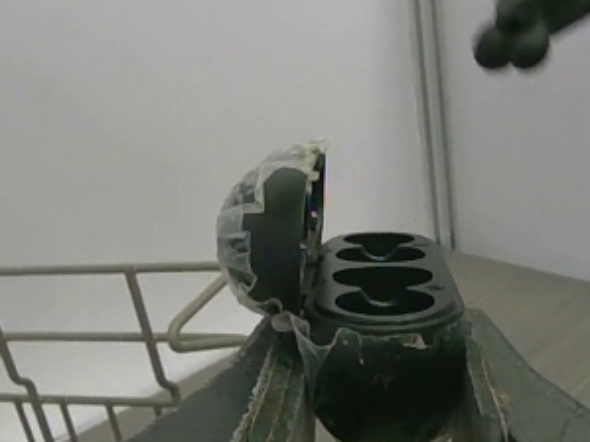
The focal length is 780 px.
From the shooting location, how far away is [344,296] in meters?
0.122

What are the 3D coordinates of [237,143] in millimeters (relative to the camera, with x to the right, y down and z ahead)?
(-56, -80, 816)

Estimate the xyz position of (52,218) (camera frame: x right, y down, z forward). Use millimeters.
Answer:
(-207, -2, 705)

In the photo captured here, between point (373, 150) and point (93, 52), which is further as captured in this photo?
point (373, 150)

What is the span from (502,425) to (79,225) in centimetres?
67.1

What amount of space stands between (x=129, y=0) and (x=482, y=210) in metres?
0.502

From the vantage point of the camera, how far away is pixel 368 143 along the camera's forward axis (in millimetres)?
936

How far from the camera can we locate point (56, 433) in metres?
0.721

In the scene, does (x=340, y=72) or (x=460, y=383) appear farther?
(x=340, y=72)

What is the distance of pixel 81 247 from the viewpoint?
726 millimetres

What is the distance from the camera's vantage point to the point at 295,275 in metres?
0.115

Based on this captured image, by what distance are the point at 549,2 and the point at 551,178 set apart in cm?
67.5

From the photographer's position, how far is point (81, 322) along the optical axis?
2.419 ft

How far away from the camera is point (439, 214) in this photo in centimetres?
102.5

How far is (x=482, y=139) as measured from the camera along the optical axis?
94.4 cm

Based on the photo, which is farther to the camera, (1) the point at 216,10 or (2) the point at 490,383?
(1) the point at 216,10

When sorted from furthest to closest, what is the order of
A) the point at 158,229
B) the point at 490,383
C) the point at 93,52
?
1. the point at 158,229
2. the point at 93,52
3. the point at 490,383

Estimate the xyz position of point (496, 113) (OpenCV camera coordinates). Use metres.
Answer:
(0.244, -0.130, 0.916)

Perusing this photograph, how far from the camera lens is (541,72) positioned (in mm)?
848

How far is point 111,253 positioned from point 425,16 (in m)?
0.473

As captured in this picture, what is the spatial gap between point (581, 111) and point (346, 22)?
0.282 meters

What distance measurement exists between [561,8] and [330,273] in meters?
0.158

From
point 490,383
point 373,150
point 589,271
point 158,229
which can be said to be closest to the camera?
point 490,383
